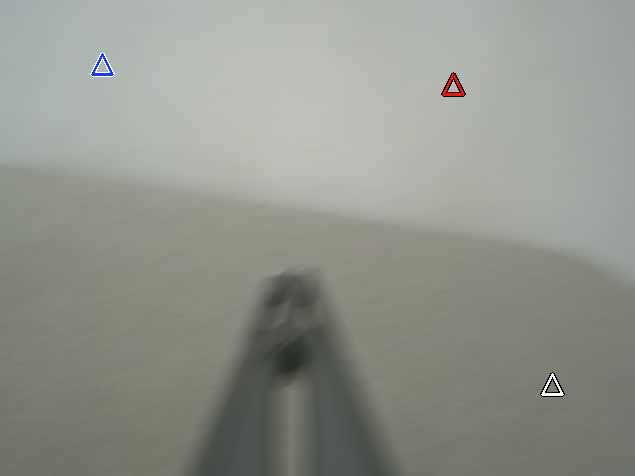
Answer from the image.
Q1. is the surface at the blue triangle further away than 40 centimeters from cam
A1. yes

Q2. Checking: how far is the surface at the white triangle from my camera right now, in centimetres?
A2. 28.5 centimeters

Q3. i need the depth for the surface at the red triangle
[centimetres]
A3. 51.2 centimeters

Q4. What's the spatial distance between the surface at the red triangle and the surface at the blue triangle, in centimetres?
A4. 57.2 centimeters

